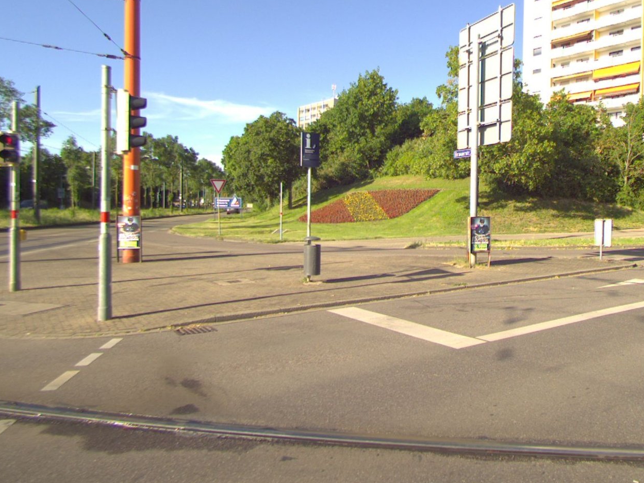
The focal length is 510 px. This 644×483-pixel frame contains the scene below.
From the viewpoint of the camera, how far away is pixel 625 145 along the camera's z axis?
36430 mm

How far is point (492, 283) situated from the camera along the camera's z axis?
10.2m

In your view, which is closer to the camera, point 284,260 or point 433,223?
point 284,260

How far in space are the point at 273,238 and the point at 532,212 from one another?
1823 cm

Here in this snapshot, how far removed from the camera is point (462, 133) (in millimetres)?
13789

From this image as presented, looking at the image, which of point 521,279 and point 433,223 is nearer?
point 521,279

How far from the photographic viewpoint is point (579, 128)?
39586mm

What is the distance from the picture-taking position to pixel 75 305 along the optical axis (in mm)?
8725

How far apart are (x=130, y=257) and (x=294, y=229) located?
17.4 m

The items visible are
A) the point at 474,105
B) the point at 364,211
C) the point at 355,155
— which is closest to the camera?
the point at 474,105

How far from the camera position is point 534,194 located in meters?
35.5

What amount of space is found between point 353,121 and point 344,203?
9233 mm

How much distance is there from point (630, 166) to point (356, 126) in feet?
77.3

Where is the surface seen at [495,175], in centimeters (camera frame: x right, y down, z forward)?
(1282, -470, 3651)

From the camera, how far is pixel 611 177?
36984 mm

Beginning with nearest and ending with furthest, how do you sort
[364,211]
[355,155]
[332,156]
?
[364,211] → [355,155] → [332,156]

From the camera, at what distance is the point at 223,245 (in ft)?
70.2

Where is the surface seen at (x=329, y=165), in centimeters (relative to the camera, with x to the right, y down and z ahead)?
(88, -759, 5274)

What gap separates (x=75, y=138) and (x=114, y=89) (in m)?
36.0

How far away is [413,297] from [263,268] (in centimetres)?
499

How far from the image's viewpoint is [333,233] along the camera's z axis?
1135 inches

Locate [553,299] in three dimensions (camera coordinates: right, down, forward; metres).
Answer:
(3.85, 0.94, 8.20)

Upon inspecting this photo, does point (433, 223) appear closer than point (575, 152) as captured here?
Yes
